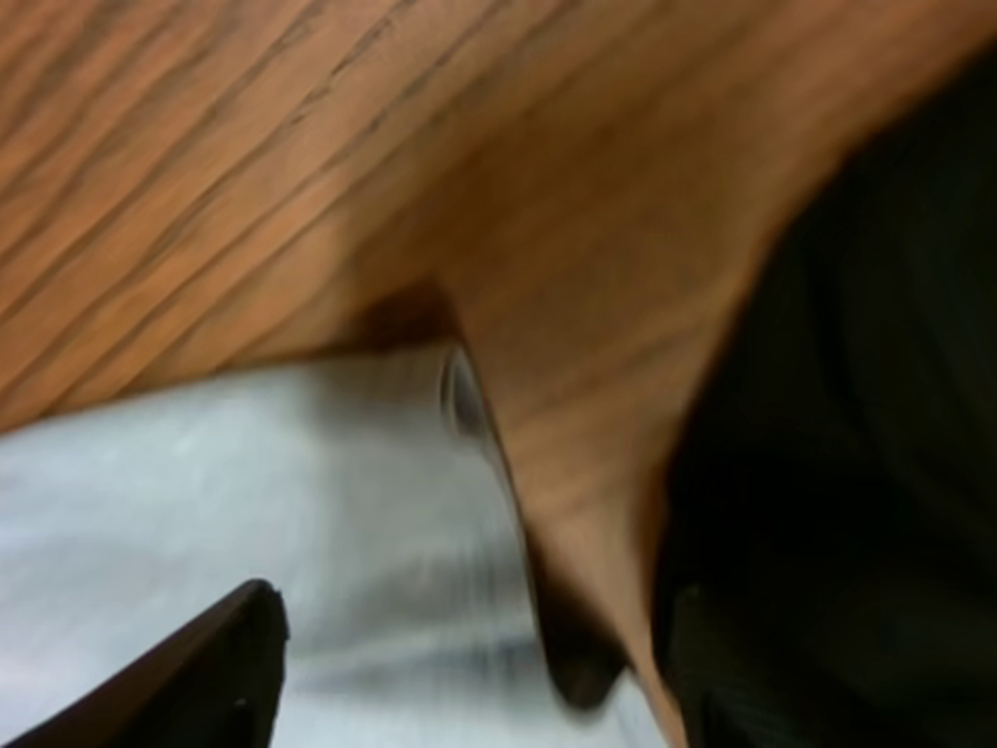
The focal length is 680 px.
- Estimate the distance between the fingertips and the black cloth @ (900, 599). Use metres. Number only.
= 0.127
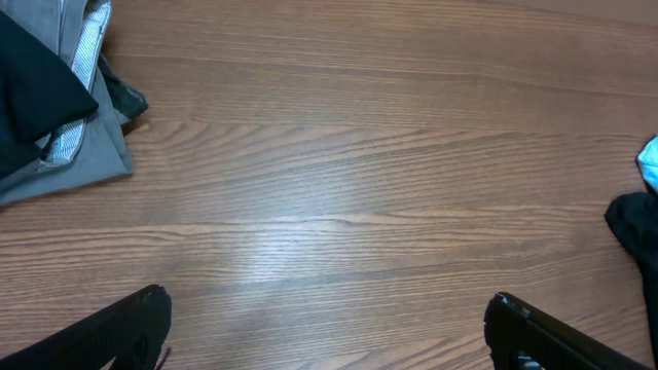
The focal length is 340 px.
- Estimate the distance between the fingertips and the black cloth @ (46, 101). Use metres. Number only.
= 0.331
